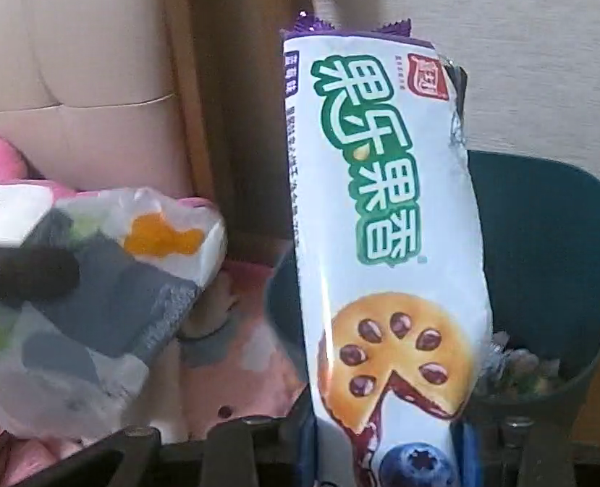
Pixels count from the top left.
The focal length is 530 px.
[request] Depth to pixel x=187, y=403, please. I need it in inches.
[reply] 24.3
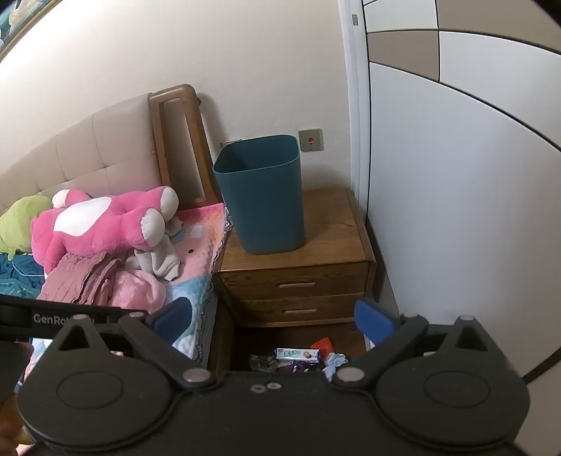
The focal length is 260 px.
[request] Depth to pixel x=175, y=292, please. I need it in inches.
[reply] 27.3
